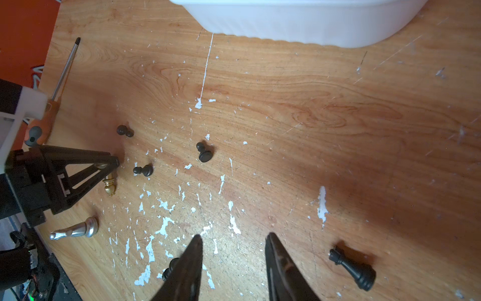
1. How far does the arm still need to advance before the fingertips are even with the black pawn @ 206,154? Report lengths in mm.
109 mm.
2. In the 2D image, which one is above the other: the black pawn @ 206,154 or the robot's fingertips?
The black pawn @ 206,154.
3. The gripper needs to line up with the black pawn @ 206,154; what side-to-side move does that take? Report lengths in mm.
35 mm left.
